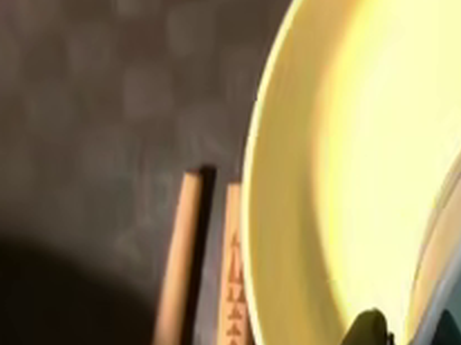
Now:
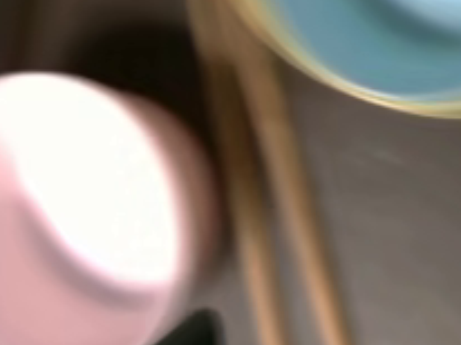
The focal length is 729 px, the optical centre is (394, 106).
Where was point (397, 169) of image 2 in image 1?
out of view
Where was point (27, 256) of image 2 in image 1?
out of view
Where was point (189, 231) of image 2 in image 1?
out of view
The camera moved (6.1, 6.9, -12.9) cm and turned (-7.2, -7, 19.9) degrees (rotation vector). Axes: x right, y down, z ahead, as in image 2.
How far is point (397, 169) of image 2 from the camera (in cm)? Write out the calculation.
In image 1: out of view, so can't triangulate
Depth by eye ~ 28.7 cm
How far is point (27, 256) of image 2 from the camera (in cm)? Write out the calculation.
In image 1: out of view, so can't triangulate
Depth by eye ~ 32.5 cm
